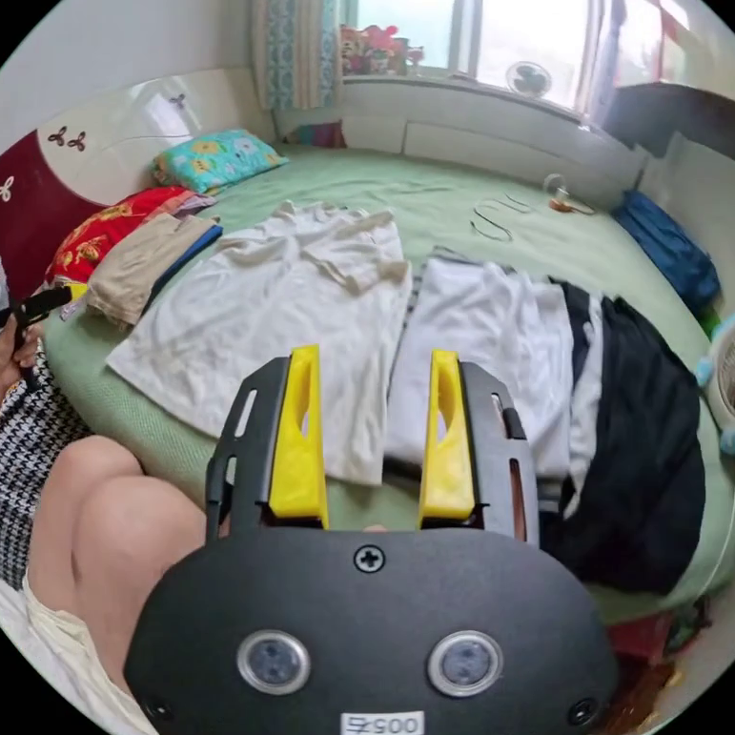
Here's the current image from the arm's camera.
**Depth to the spot at <377, 342>, please. (in cm) Format: JSON**
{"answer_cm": 30.8}

**Report the depth value at the spot at <179, 169>. (in cm) Format: JSON**
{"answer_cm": 63.0}

**Estimate depth: the spot at <543, 372>. (in cm) Format: JSON**
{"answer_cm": 23.4}

**For this image, determine the depth of the spot at <597, 346>. (in cm) Format: JSON**
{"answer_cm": 24.8}

**From the camera's viewpoint, is the spot at <445, 455> closer in than the spot at <349, 202>? Format: JSON**
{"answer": true}

**Distance of the spot at <179, 169> relative to the spot at <349, 202> (cm)? Format: JSON**
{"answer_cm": 65.5}

**What's the distance from my viewpoint to the spot at <301, 131> (cm)? Format: JSON**
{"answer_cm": 111.1}

